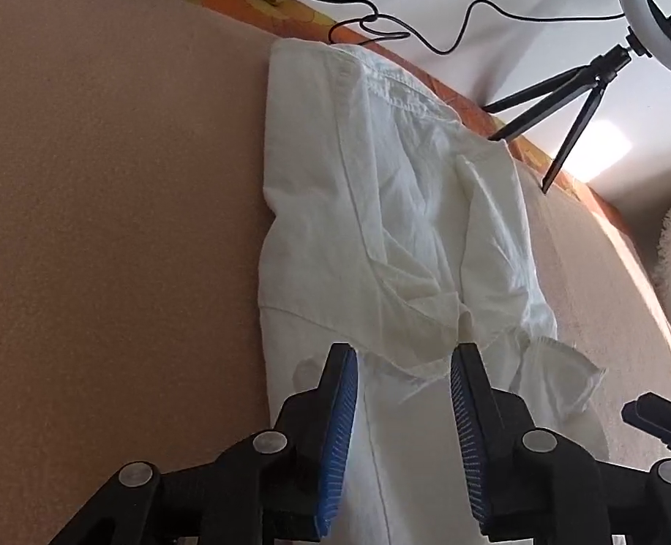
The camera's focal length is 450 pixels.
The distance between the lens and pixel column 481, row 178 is 14.2 inches.
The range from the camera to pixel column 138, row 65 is 9.1 inches.
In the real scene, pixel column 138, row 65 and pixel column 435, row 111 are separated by 10.5 inches, point to point.
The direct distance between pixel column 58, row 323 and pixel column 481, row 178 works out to 12.9 inches.
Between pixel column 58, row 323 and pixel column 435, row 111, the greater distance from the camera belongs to pixel column 435, row 111.
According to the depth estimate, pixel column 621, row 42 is 16.7 inches from the camera.
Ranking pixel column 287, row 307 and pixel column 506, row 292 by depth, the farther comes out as pixel column 506, row 292.
